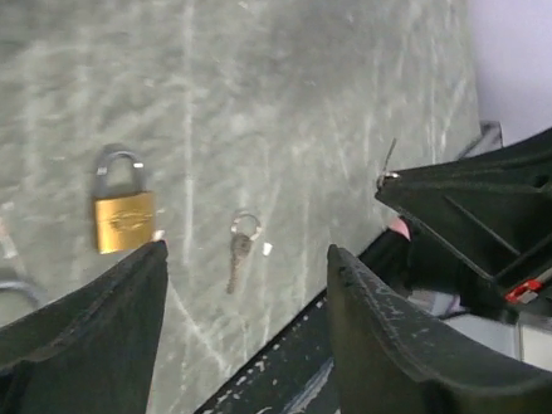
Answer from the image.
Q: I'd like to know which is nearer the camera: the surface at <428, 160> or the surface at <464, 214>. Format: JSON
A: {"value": "surface at <464, 214>"}
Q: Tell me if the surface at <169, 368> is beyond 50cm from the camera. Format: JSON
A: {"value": false}
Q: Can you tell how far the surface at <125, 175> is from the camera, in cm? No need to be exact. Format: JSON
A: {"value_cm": 32}
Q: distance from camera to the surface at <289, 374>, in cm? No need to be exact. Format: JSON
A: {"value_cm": 46}
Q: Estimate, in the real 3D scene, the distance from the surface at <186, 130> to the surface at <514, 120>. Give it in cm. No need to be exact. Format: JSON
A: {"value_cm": 56}
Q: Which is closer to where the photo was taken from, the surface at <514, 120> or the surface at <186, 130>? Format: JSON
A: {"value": "surface at <186, 130>"}
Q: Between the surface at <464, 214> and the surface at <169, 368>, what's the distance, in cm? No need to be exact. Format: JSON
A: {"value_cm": 21}
